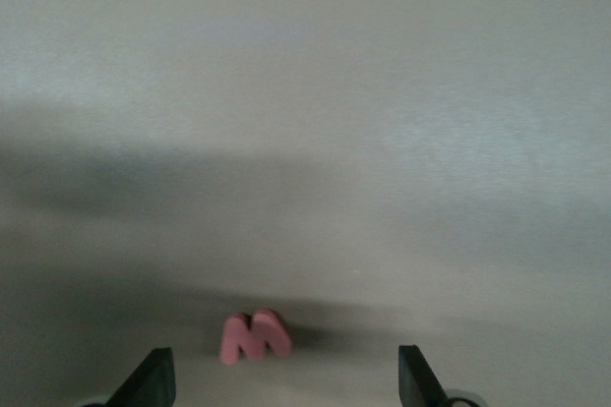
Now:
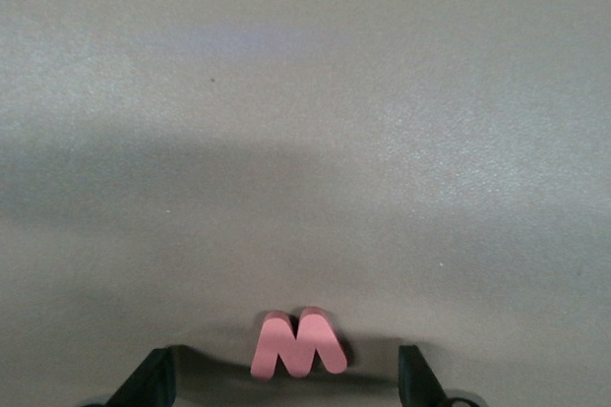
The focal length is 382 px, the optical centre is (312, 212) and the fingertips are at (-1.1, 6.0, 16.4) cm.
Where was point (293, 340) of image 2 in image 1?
[249, 334]
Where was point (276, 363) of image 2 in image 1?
[238, 351]
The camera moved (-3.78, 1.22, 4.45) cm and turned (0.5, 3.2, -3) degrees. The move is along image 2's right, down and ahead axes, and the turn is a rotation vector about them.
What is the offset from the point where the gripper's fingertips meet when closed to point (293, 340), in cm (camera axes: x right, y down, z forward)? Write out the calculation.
In image 1: (249, 334)
Lens distortion: small
With the camera's turn undone = (249, 334) rotated by (-0.5, -3.2, 3) degrees = (220, 335)
Disparity in x = 220 - 293 = -73 px
Pixels from centre = 220 - 312 = -92 px
Depth = (focal length * move right - pixels from centre * move ahead) / disparity = (382 * (-3.78) - (-92) * 4.45) / (-73) = (-1443.96 - (-409.4)) / (-73) = -1034.56 / (-73) = 14.2 cm
Right of the camera = (x - centre x) * depth / focal length = (293 - 312) * 14.2 / 382 = -0.7 cm
Down from the camera = (y - centre y) * depth / focal length = (340 - 212) * 14.2 / 382 = 4.8 cm
Offset = (right, down, depth) - fingertips = (-0.7, 4.8, 14.2) - (-1.1, 6.0, 16.4) = (0.4, -1.2, -2.2) cm
Between the fingers? maybe
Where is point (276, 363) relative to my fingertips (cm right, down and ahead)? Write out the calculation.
In image 1: (238, 351)
Lens distortion: small
With the camera's turn undone = (238, 351) rotated by (-0.5, -3.2, 3) degrees = (208, 352)
Disparity in x = 208 - 276 = -68 px
Pixels from centre = 208 - 312 = -104 px
Depth = (focal length * move right - pixels from centre * move ahead) / disparity = (382 * (-3.78) - (-104) * 4.45) / (-68) = (-1443.96 - (-462.8)) / (-68) = -981.16 / (-68) = 14.4 cm
Right of the camera = (x - centre x) * depth / focal length = (276 - 312) * 14.4 / 382 = -1.4 cm
Down from the camera = (y - centre y) * depth / focal length = (363 - 212) * 14.4 / 382 = 5.7 cm
Offset = (right, down, depth) - fingertips = (-1.4, 5.7, 14.4) - (-1.1, 6.0, 16.4) = (-0.3, -0.3, -2.0) cm
Between the fingers? yes
